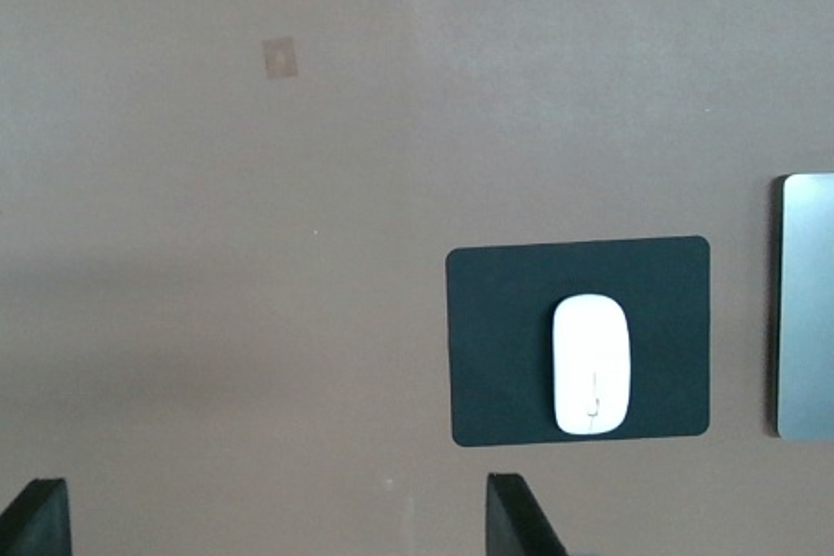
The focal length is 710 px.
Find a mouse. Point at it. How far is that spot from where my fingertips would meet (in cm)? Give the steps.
Where the fingertips would meet: at (281, 488), depth ~ 16.4 cm
Mouse: at (593, 337), depth ~ 54.2 cm
Ahead = object depth - fingertip depth = 54.2 - 16.4 = 37.8 cm
Right of the fingertips ~ 21.7 cm
Down from the fingertips ~ 2.6 cm
Total distance = sqrt(ahead**2 + right**2 + down**2) = sqrt(37.8**2 + 21.7**2 + 2.6**2) = 43.7 cm
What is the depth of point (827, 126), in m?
0.53
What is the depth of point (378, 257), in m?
0.55
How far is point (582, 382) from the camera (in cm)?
54.5
